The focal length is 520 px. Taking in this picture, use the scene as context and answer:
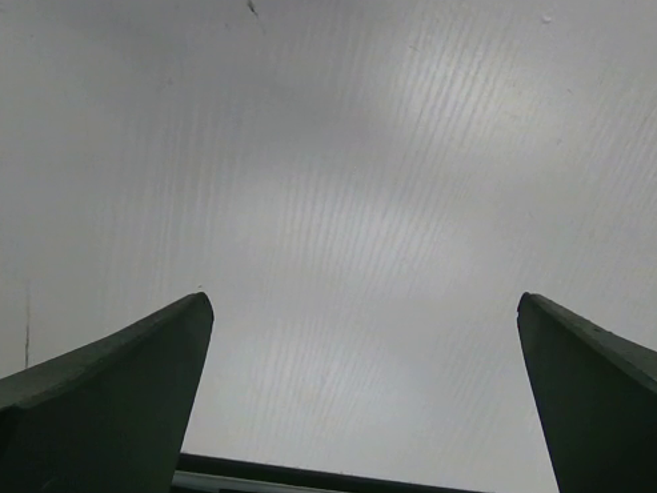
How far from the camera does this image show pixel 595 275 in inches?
11.31

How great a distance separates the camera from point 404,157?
0.837 feet

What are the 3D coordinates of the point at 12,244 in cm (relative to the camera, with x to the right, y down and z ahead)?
(-16.0, -0.1, 27.1)

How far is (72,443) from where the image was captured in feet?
0.274

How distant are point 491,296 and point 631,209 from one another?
0.089m

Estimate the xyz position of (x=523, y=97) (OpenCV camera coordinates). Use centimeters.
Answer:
(9.3, -7.1, 24.3)

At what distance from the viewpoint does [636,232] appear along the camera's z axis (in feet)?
0.905

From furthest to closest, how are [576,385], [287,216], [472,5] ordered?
[287,216]
[472,5]
[576,385]

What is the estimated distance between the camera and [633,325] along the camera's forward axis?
11.98 inches

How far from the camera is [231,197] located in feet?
0.862

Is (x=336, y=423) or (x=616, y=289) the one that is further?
(x=336, y=423)

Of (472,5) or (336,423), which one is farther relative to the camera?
(336,423)

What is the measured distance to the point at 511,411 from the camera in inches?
13.10

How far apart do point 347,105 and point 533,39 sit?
0.092 meters

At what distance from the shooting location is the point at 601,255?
0.924 feet

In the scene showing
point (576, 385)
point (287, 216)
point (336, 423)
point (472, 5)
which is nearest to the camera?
point (576, 385)

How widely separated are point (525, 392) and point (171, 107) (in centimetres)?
26.8

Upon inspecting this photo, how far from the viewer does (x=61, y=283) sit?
11.09 inches

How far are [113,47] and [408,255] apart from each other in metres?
0.171

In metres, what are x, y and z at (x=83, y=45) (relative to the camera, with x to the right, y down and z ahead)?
(-0.107, -0.087, 0.231)

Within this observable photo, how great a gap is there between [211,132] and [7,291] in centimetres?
14.2

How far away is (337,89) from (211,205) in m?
0.085
